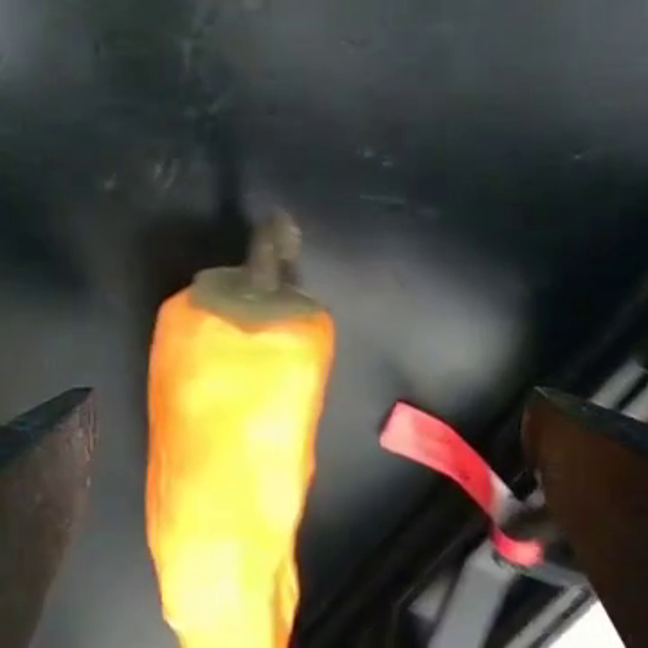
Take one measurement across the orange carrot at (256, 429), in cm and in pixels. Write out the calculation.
Actual size ~ 3.5 cm
Opposite edges: (148, 427), (317, 431)
Size in pixels = sqrt((317 - 148)**2 + (431 - 427)**2) = 169 px
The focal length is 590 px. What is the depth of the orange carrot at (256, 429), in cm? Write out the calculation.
Depth = focal length * actual size / size in pixels = 590 * 3.5 / 169 = 12.2 cm
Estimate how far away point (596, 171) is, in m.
0.143
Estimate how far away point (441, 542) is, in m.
0.180
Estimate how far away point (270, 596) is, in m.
0.136
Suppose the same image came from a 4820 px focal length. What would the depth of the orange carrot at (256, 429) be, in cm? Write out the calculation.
Depth = focal length * actual size / size in pixels = 4820 * 3.5 / 169 = 99.8 cm
